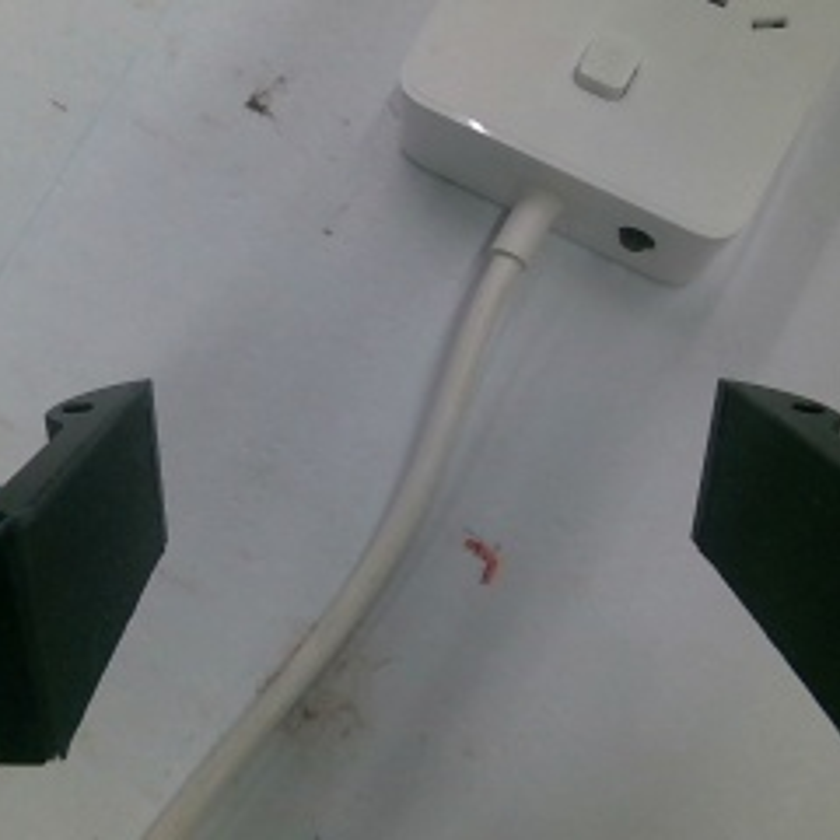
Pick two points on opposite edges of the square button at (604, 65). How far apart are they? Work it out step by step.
Physical size ≈ 1.2 cm
Opposite edges: (582, 54), (632, 79)
Size in pixels = √((632 − 582)² + (79 − 54)²) = 56 px
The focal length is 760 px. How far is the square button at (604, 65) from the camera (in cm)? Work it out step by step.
Depth = focal length × physical size / size in pixels = 760 × 1.2 / 56 = 16.3 cm
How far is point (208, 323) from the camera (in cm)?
20.0
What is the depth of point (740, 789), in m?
0.17
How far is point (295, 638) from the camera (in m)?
0.18
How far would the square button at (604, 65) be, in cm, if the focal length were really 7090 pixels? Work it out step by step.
Depth = focal length × physical size / size in pixels = 7090 × 1.2 / 56 = 151.9 cm
